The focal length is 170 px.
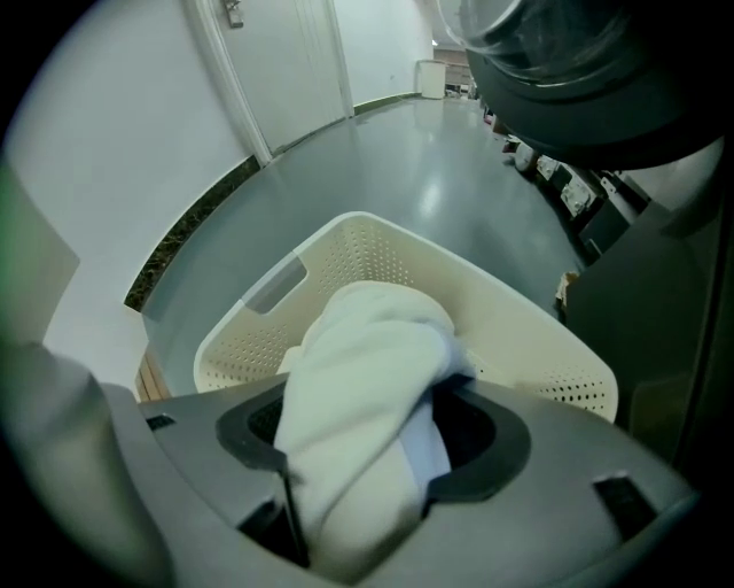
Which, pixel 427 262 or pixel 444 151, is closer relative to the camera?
pixel 427 262

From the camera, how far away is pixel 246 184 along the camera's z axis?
2.252 feet

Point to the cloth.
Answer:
[367,380]

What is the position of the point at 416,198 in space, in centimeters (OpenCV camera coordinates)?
(13.4, -25.2, 43.2)

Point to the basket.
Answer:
[539, 346]

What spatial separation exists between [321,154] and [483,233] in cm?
80.4

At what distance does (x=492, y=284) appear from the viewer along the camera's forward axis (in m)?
0.127

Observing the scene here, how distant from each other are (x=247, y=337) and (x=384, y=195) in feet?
1.524

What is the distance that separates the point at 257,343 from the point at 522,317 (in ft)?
0.882

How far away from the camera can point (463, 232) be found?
356 millimetres

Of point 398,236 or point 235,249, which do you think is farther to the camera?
point 235,249

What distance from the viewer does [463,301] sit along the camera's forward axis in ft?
0.533

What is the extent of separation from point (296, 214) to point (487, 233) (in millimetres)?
515

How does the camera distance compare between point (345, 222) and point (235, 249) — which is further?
point (235, 249)

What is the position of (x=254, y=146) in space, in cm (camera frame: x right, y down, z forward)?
(-59.9, -75.6, 65.2)

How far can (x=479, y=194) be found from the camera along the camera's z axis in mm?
421

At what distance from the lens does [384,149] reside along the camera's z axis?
637mm

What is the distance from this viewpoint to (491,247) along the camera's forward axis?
328mm

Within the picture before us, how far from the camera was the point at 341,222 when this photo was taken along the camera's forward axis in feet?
0.624
